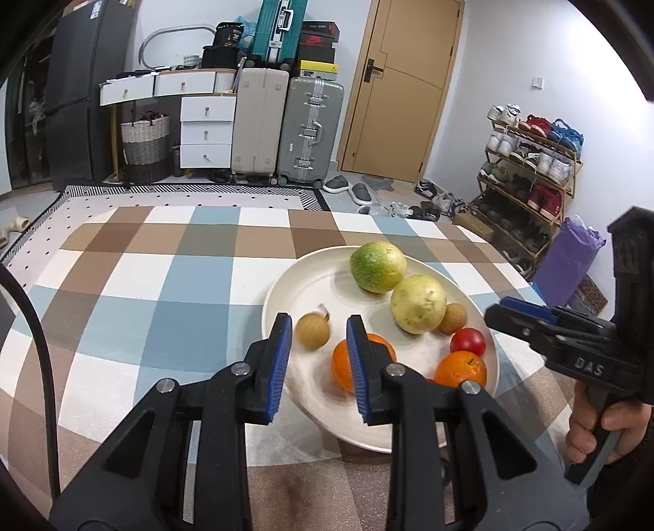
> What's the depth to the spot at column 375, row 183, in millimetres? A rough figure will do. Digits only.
2265
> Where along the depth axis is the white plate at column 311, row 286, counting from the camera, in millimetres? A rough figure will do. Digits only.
253
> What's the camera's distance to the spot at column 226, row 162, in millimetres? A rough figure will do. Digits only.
1663
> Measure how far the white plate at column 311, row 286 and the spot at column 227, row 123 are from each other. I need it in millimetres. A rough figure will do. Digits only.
1671
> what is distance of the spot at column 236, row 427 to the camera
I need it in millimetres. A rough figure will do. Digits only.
51
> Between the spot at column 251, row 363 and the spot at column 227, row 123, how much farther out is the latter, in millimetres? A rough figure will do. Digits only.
1398
